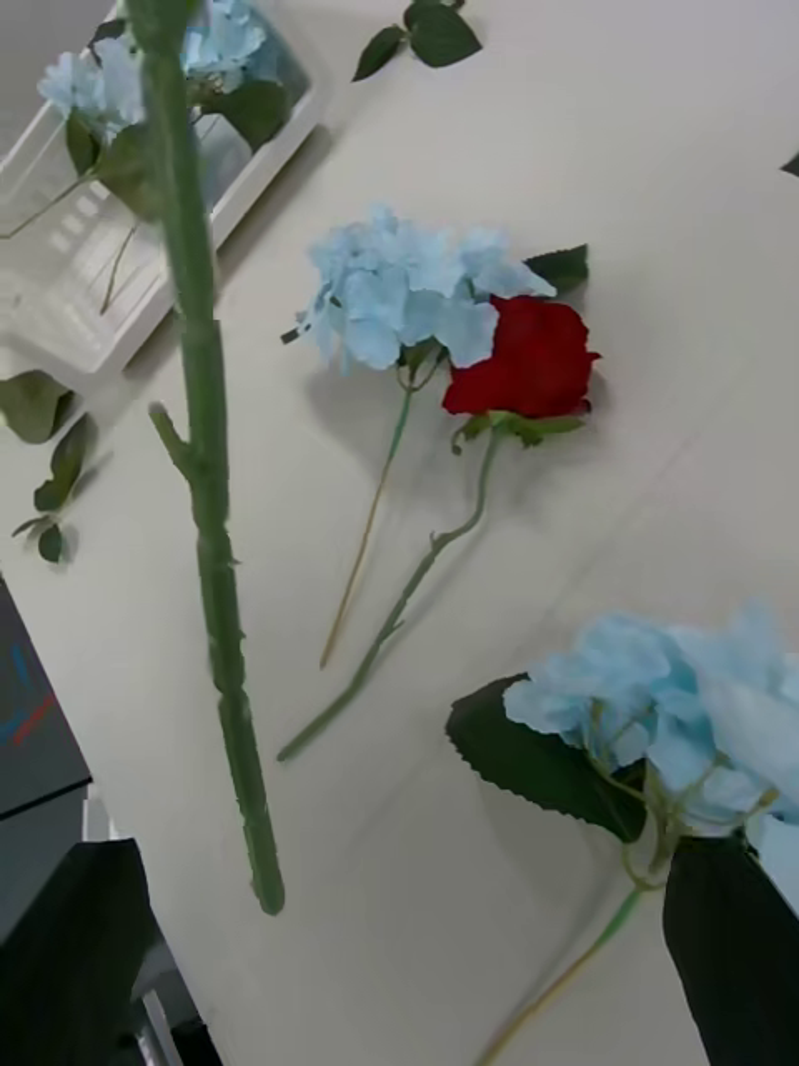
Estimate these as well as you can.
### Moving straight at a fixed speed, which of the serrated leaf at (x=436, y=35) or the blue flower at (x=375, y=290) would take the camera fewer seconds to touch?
the blue flower

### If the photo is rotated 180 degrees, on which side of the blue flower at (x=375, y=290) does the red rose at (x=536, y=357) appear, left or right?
left

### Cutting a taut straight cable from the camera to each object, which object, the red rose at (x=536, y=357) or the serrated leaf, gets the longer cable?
the serrated leaf

